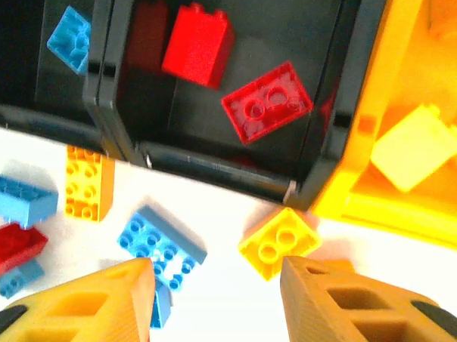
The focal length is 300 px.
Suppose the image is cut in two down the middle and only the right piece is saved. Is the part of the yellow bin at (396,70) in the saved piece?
yes
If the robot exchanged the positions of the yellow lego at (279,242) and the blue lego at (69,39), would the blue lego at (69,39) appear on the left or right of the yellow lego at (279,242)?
right
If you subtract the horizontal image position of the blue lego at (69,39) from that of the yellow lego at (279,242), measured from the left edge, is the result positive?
yes
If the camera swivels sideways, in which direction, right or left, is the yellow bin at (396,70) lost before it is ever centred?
left
